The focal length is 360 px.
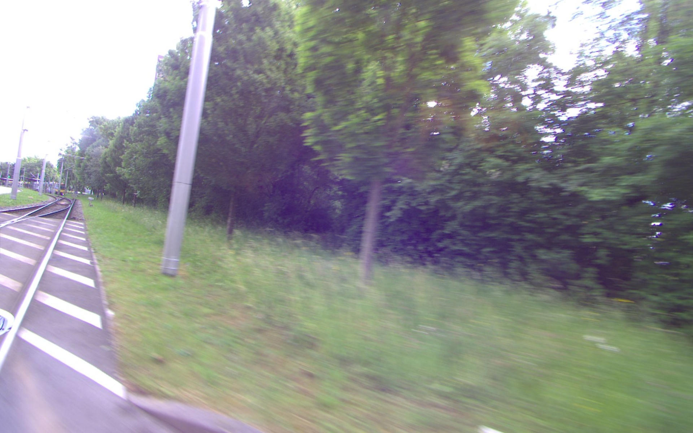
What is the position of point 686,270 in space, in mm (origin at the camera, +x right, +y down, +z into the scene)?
(6948, 863, 7309)

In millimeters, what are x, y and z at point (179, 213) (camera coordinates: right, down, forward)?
(-3659, -262, 7735)

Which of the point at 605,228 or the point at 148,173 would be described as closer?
the point at 605,228

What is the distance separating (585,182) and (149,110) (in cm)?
2289

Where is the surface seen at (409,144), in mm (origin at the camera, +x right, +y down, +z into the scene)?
(1125, -1446, 6569)

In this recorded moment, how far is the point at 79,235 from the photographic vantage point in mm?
12691

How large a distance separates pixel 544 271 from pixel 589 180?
2.32 meters

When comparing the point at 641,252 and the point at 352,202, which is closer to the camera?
the point at 641,252

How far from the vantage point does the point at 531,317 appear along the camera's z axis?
5993mm

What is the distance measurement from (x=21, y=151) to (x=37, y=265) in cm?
2819

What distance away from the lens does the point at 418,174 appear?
6.60 metres

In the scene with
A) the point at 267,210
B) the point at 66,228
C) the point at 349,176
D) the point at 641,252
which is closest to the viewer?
the point at 349,176

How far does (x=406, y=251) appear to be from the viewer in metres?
12.3

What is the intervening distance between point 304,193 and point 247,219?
6130 mm

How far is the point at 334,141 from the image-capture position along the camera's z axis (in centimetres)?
625

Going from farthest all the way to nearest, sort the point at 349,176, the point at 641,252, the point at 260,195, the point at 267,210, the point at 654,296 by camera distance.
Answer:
the point at 260,195 → the point at 267,210 → the point at 641,252 → the point at 654,296 → the point at 349,176

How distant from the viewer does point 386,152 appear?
19.9 ft

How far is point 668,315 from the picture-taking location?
7.30 meters

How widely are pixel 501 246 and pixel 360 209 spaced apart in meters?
5.65

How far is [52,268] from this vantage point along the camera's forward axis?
269 inches

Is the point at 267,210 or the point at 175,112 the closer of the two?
the point at 175,112

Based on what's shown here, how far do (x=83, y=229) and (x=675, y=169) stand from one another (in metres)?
19.1

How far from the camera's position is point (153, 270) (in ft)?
26.5
